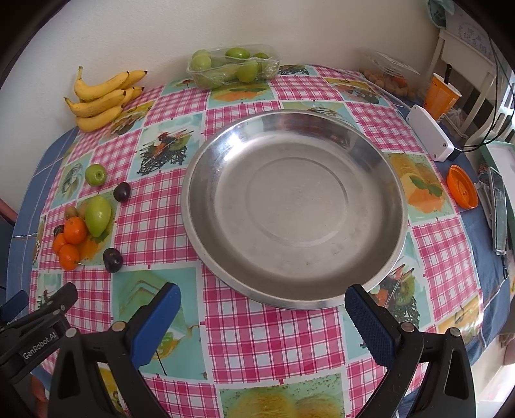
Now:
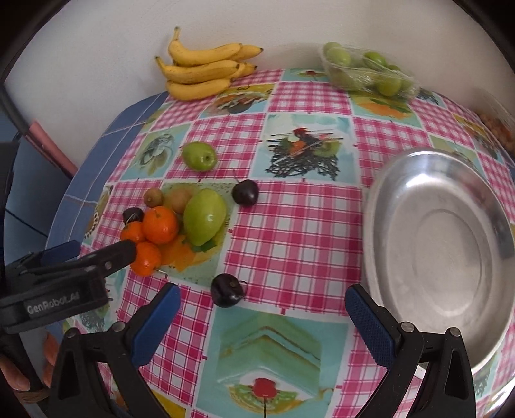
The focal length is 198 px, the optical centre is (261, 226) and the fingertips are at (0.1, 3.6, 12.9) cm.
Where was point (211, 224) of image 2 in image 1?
[101, 219]
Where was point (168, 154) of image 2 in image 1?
[79, 180]
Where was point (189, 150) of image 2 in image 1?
[87, 172]
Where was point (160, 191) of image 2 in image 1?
[75, 208]
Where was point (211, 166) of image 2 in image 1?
[103, 180]
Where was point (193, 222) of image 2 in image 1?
[91, 221]
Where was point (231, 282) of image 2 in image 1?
[112, 253]
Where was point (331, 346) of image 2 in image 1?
[186, 287]
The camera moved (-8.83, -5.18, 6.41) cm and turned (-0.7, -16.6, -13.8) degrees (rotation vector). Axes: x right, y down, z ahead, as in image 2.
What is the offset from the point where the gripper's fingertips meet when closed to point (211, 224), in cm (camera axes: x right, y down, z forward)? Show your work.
In image 1: (101, 219)
Lens distortion: too large to triangulate
Depth ≈ 17.4 cm
Right of the camera = (x − centre x) × depth / focal length = (211 − 261) × 17.4 / 198 = -4.4 cm
Down from the camera = (y − centre y) × depth / focal length = (224 − 226) × 17.4 / 198 = -0.2 cm
Offset = (right, down, depth) − fingertips = (-4.4, -0.2, 17.4) − (0.1, 3.6, 12.9) = (-4.5, -3.8, 4.5) cm
Is that point where the fingertips would close? no
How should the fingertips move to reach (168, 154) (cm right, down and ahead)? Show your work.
In image 1: (79, 180)
Lens distortion: too large to triangulate
Depth ≈ 27.3 cm
Right of the camera ≈ -14.7 cm
Down from the camera ≈ -11.3 cm
Offset = (right, down, depth) − fingertips = (-14.7, -11.3, 27.3) − (0.1, 3.6, 12.9) = (-14.8, -14.9, 14.4) cm
Is that point where the fingertips would close? no
